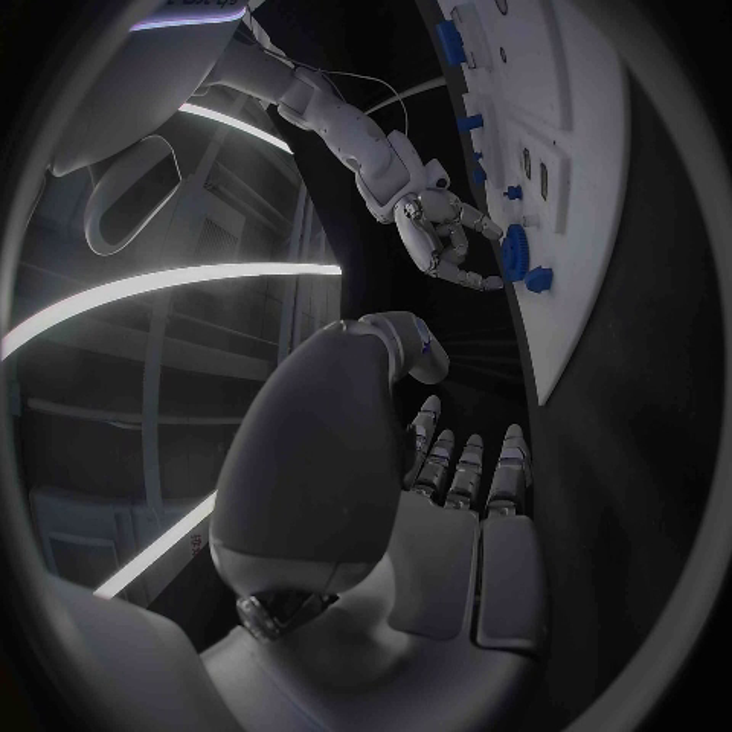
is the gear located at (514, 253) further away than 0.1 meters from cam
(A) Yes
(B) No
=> (A) Yes
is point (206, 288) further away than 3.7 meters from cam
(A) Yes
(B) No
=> (B) No
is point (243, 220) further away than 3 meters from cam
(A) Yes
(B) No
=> (B) No
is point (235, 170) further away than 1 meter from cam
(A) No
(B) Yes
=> (B) Yes
